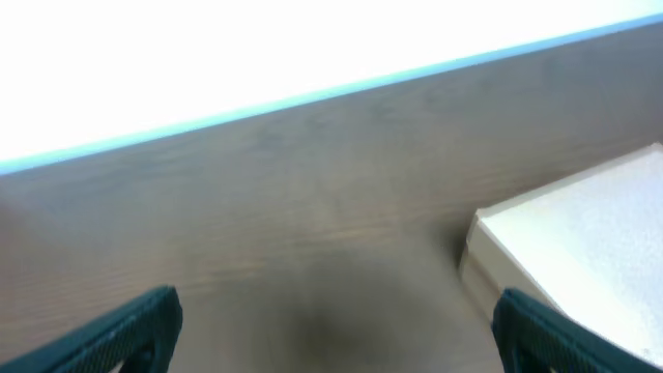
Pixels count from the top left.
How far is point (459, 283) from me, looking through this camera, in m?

0.341m

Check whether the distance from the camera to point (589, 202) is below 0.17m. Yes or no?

No

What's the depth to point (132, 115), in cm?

58.8cm

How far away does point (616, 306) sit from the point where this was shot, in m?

0.208m

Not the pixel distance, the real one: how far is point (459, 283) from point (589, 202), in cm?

13.7cm

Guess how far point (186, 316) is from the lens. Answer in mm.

351mm

